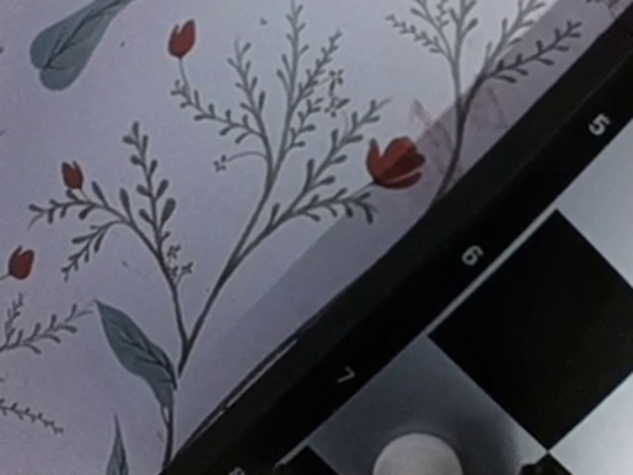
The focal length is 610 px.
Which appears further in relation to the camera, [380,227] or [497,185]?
[380,227]

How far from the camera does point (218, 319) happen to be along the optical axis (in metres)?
0.130

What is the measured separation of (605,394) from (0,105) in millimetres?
154

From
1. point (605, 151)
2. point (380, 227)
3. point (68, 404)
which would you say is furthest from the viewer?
point (68, 404)

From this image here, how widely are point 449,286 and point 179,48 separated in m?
0.078

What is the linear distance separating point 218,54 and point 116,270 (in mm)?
54

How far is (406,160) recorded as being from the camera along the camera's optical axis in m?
0.118

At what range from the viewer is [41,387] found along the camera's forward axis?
14.5 cm

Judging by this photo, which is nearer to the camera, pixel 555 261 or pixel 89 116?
pixel 555 261

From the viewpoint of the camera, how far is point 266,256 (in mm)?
127

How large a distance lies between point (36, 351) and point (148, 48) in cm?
8.0

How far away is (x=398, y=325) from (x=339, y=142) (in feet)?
0.130

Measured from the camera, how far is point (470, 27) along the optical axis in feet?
0.371

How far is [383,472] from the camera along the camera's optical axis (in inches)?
3.98

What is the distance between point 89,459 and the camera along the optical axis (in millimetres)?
143

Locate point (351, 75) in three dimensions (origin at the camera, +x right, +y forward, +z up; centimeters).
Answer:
(0.7, 12.0, 3.3)

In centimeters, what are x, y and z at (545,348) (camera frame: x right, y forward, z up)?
(3.9, 9.9, -2.0)

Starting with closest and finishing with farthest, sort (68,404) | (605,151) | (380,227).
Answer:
(605,151) < (380,227) < (68,404)

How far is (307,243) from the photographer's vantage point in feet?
0.408

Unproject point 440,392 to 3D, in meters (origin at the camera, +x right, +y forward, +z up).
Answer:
(0.021, 0.104, -0.028)

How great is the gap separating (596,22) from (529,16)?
14mm

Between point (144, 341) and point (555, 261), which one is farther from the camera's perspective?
point (144, 341)

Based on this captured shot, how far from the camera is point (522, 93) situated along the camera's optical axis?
0.366 feet
